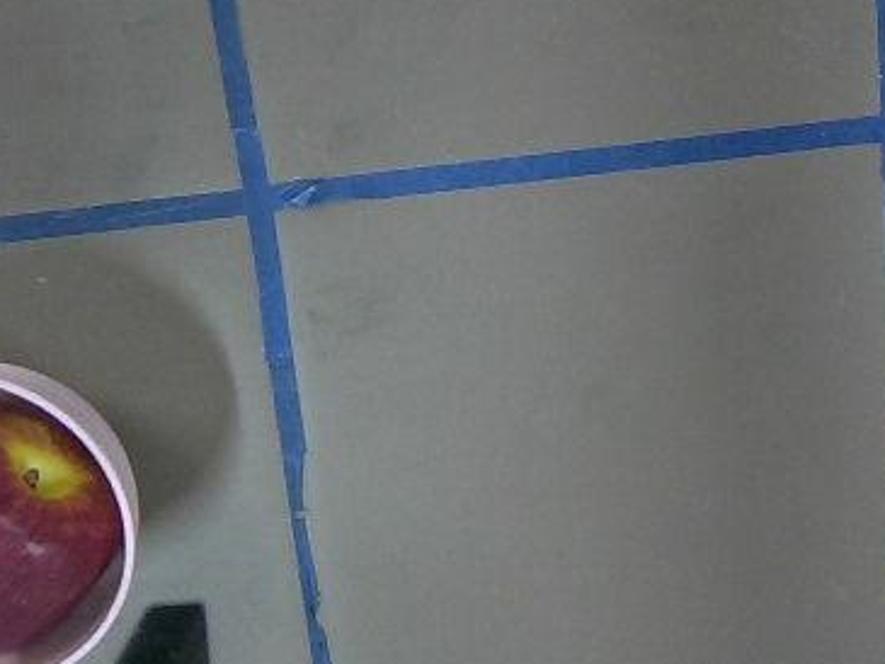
Say whether the apple is less than 20 inches from the pincer tips. Answer: Yes
